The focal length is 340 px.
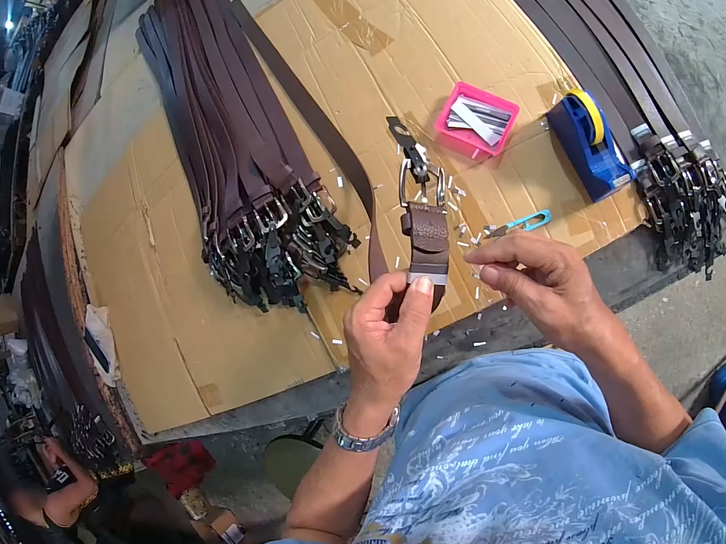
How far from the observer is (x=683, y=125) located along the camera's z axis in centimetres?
32.8

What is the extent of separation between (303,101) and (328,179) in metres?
0.164

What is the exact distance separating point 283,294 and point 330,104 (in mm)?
345

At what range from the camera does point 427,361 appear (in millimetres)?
539

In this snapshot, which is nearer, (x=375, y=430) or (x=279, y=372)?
(x=375, y=430)

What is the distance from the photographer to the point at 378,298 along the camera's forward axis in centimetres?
27.8

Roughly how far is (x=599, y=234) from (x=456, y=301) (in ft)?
0.813

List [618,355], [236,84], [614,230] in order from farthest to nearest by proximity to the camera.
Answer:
[236,84] → [614,230] → [618,355]

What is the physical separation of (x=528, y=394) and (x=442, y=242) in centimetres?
20.2

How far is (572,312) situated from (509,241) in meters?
0.074

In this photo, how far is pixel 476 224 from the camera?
484mm

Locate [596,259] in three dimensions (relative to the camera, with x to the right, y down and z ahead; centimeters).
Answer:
(35.3, -1.6, 42.9)

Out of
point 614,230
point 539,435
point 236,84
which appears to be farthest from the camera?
point 236,84

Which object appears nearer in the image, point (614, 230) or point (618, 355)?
point (618, 355)

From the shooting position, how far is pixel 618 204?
40.2cm

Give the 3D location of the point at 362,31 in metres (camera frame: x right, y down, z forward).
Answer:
(-0.016, -0.436, 0.508)

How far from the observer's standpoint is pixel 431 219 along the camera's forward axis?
0.288 metres

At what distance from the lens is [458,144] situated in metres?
0.475

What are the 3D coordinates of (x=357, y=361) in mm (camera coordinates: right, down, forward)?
(-5, 74, 275)

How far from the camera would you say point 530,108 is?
0.432 metres

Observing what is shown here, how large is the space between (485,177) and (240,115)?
1.541 feet

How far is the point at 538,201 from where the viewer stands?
1.466 feet
